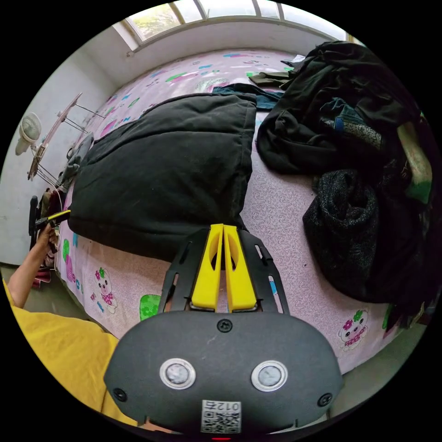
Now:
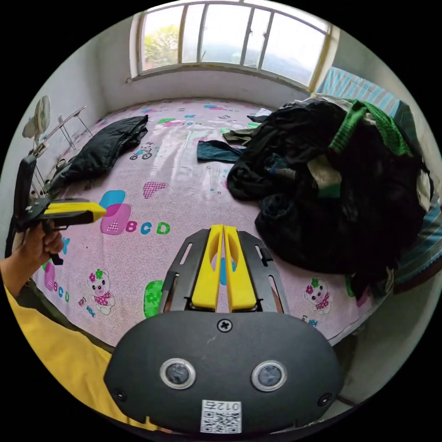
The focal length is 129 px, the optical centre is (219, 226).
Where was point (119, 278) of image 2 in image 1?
[117, 280]
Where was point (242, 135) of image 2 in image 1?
[277, 77]
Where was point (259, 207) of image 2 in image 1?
[313, 190]
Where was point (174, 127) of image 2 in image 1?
[185, 80]
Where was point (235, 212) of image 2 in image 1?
[271, 197]
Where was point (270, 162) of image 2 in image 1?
[331, 110]
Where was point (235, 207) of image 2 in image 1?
[271, 187]
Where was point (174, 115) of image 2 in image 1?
[187, 69]
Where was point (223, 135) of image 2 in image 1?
[251, 78]
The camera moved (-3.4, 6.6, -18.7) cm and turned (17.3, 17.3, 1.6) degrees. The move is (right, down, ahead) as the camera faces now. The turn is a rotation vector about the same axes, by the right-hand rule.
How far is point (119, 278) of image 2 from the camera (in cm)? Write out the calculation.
Same point in image 1: (117, 280)
Lens distortion: too large to triangulate
Depth by eye ≈ 31.0 cm
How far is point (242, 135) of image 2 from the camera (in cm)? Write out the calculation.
Same point in image 1: (277, 77)
Lens distortion: too large to triangulate
Depth by eye ≈ 69.6 cm
